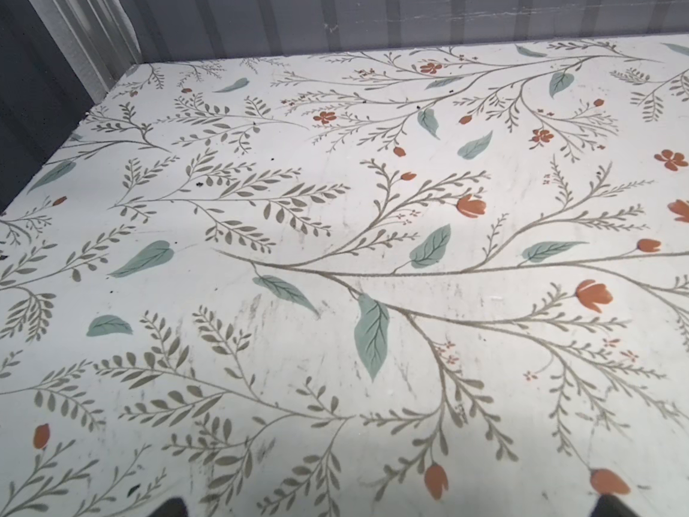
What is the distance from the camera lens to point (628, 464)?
0.124m

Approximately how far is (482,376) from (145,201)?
0.711 ft

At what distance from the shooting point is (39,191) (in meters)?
0.285

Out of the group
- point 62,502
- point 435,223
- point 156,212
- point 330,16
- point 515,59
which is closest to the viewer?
point 62,502

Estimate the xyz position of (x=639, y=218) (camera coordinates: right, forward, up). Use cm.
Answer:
(14.9, 18.9, 1.9)

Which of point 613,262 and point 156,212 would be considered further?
point 156,212

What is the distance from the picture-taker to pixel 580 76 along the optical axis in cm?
27.6

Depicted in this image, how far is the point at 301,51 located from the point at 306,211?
24.1 centimetres

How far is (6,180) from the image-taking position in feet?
1.109

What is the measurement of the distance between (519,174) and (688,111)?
0.122 m

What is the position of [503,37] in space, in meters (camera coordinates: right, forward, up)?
(0.147, 0.368, 0.187)

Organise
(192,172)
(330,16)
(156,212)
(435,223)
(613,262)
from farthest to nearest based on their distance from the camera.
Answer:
(330,16), (192,172), (156,212), (435,223), (613,262)

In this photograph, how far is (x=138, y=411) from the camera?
171mm

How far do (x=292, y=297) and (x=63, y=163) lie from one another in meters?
0.211

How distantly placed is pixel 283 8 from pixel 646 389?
1.286 feet

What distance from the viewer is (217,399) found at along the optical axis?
6.61 inches

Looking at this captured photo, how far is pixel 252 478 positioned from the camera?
0.475 feet

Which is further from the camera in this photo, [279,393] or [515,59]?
[515,59]

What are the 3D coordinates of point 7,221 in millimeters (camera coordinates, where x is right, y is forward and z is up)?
(-200, 268, 19)

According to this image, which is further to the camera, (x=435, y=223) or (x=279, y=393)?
(x=435, y=223)

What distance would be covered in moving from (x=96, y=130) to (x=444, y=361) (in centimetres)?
30.2

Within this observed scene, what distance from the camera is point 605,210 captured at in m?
0.196

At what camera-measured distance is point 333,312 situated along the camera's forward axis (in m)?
0.185
